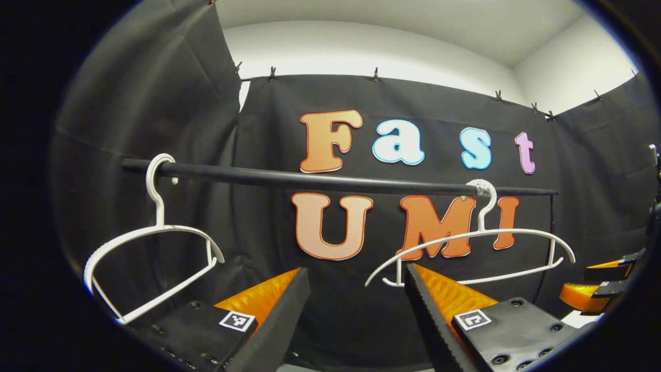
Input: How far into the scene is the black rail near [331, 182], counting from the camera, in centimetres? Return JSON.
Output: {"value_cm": 20.2}
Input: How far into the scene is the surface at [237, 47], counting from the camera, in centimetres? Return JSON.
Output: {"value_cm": 126.8}
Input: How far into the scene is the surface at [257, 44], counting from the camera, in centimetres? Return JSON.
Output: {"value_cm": 126.2}
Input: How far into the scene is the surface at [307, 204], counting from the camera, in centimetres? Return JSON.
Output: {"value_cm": 76.4}
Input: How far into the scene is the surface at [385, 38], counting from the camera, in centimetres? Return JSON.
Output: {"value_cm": 129.4}
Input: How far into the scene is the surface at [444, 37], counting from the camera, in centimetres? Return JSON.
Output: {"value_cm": 139.9}
